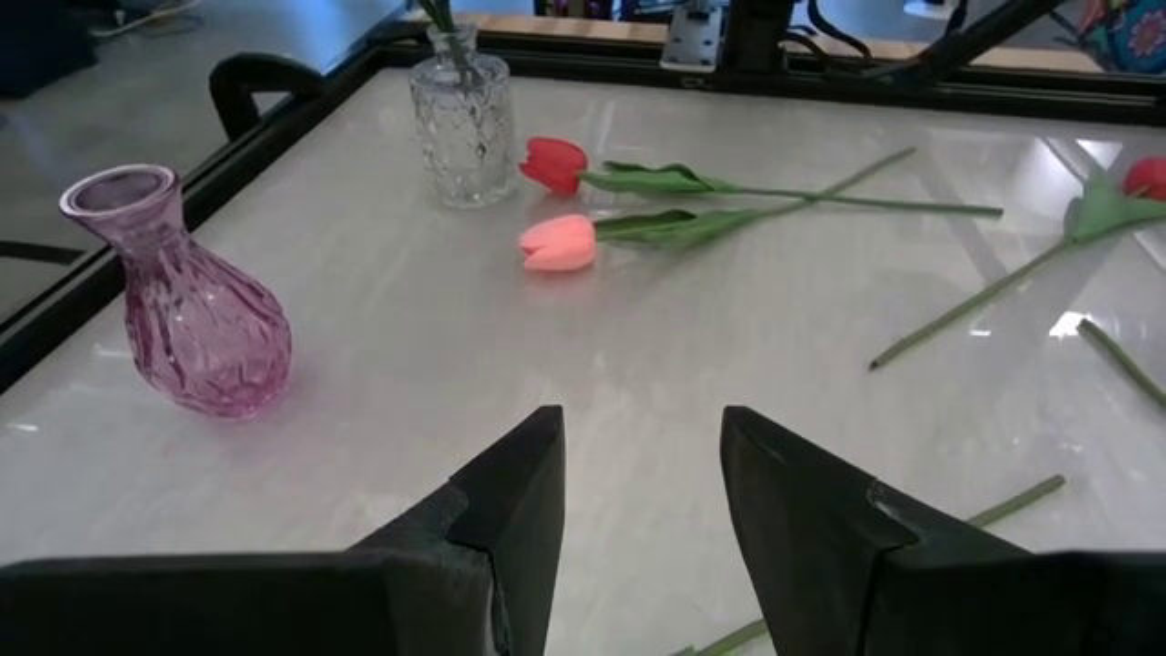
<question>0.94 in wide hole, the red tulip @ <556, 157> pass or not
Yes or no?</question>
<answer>no</answer>
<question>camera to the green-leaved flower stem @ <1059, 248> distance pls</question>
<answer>14.5 in</answer>
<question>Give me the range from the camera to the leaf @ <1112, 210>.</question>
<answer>15.4 in</answer>
